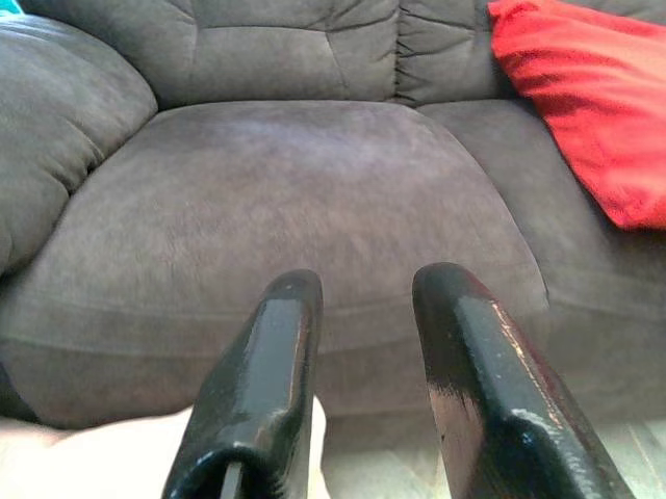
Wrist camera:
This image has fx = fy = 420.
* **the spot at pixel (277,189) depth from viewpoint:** 16.8 inches
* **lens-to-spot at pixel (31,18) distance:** 26.1 inches
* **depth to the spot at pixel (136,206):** 16.0 inches
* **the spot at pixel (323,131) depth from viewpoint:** 21.5 inches
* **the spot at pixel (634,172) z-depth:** 16.3 inches
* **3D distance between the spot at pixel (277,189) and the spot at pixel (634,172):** 14.0 inches
